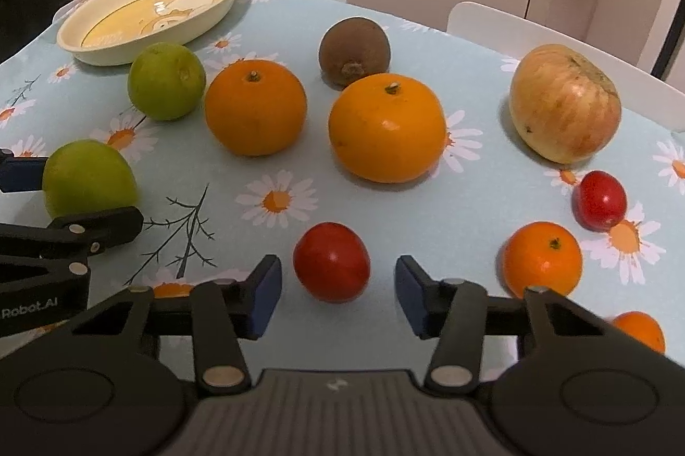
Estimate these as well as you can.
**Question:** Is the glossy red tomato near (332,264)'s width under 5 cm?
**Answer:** yep

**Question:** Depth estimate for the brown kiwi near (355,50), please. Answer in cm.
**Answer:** In this image, the depth of the brown kiwi near (355,50) is roughly 24.3 cm.

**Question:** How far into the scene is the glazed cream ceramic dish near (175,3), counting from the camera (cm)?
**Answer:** The distance between the lens and the glazed cream ceramic dish near (175,3) is 37.0 cm.

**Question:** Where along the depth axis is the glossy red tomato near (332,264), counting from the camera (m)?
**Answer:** The glossy red tomato near (332,264) lies at roughly 0.148 m from the camera.

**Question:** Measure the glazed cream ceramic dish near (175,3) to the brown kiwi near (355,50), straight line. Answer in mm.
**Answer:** A string stretched from the glazed cream ceramic dish near (175,3) to the brown kiwi near (355,50) would measure 249 mm.

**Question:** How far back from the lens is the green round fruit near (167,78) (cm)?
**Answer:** From where the picture was taken, the green round fruit near (167,78) is about 21.7 cm away.

